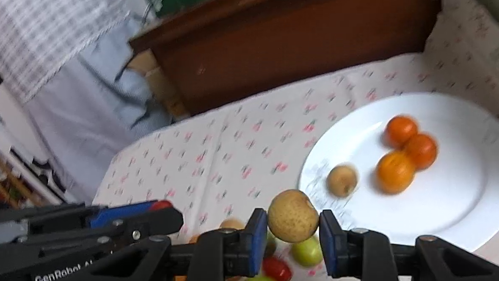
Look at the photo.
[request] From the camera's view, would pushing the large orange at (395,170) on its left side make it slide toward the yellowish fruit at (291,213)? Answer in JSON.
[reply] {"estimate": "no"}
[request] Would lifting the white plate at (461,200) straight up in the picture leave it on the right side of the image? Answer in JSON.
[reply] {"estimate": "yes"}
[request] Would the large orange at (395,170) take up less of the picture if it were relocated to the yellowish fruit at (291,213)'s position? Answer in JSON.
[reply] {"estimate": "no"}
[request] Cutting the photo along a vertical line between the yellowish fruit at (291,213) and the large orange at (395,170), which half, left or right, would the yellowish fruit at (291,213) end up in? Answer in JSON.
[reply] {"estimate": "left"}
